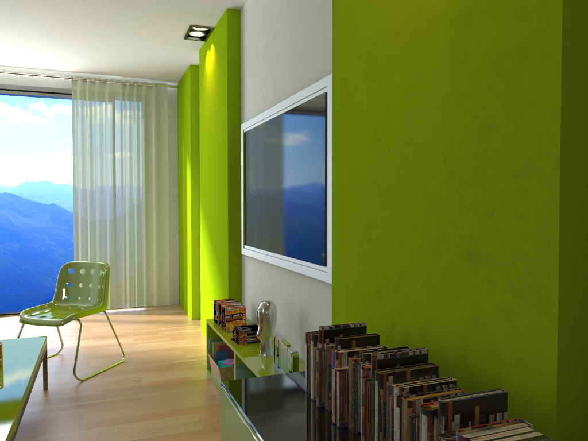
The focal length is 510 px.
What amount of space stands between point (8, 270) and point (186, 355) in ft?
28.4

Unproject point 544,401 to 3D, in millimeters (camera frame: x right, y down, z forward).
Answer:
(542, 392, 1102)

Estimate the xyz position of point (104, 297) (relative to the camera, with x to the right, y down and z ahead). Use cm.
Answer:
(-141, 57, 380)

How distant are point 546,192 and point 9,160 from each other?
39.0 feet

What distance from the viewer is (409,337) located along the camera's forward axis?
1581 mm

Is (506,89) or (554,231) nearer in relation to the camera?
(554,231)

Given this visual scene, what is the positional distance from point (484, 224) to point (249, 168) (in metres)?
2.37

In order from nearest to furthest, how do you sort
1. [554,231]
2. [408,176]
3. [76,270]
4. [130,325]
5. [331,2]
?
[554,231] < [408,176] < [331,2] < [76,270] < [130,325]

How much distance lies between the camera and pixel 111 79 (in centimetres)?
566

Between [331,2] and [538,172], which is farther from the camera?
[331,2]

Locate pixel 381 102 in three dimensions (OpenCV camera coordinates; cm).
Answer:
(30, -40, 172)

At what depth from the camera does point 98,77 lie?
574cm

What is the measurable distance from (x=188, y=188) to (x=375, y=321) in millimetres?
3943

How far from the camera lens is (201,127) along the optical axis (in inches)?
184

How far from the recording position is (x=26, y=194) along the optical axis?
11024 mm

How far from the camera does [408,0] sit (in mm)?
1562

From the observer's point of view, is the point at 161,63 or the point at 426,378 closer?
the point at 426,378

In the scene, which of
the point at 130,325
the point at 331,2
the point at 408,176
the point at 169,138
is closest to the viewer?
the point at 408,176

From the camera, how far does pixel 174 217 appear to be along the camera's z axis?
6082mm

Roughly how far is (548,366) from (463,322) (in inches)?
10.7

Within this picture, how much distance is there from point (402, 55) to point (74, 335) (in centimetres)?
420

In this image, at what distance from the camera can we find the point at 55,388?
3.32m

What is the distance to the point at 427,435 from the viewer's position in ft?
3.37
